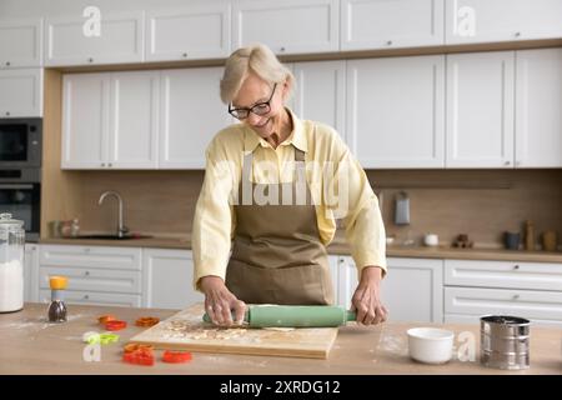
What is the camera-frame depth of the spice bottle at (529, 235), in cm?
353.5
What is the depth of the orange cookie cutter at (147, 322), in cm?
163.4
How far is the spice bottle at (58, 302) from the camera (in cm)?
166.3
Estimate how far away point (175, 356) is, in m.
1.25
